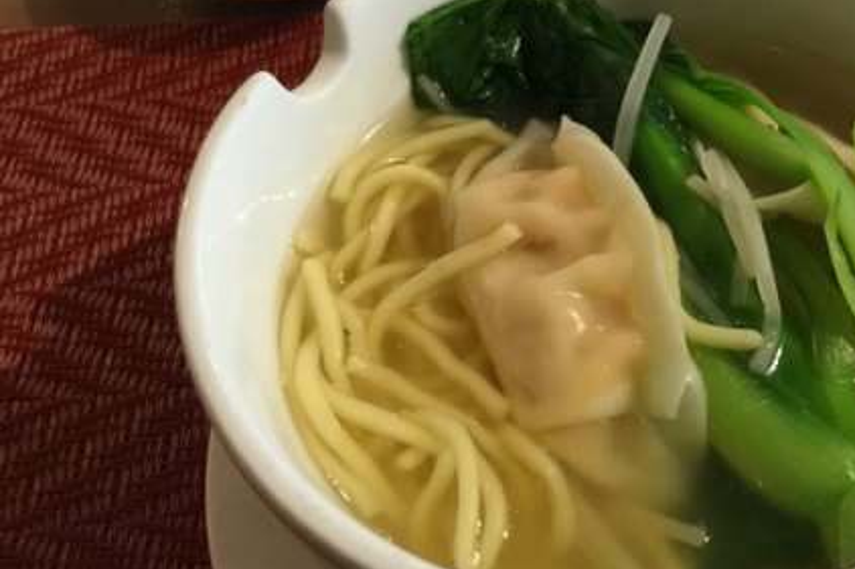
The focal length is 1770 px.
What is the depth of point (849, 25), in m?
0.329
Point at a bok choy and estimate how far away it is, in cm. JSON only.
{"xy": [823, 286], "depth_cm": 30.9}
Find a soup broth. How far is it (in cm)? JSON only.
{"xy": [517, 462], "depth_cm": 29.8}
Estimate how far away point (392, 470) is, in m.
0.294
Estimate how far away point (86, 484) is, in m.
0.312
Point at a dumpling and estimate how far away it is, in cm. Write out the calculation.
Pixel: (578, 294)
Endpoints: (521, 140), (635, 444)
Size in the image = √((635 - 521)² + (444 - 140)²) = 325 px
Physical size ≈ 5.6 cm
Distance from the camera = focal length · physical size / size in the image = 1770 · 5.6 / 325 = 30.5 cm
